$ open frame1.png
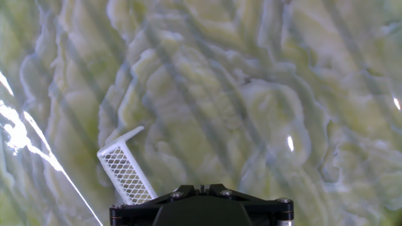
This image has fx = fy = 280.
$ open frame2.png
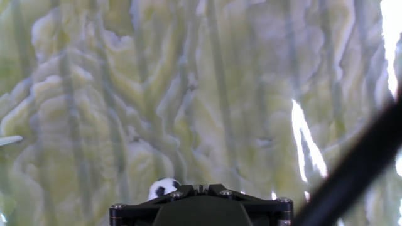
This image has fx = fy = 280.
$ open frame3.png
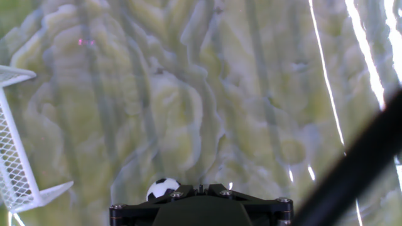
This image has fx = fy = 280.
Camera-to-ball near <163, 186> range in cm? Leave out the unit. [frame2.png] 27.3
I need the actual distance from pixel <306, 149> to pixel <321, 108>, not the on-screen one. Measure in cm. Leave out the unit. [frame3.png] 4.4
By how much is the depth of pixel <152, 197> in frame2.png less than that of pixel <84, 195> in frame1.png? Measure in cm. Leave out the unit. 5.1
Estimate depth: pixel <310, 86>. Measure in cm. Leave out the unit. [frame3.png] 28.2
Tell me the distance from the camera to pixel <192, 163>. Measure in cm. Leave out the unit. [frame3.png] 28.3
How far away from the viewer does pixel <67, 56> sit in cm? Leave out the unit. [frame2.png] 29.7
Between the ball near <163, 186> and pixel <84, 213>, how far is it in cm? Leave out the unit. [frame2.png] 9.7
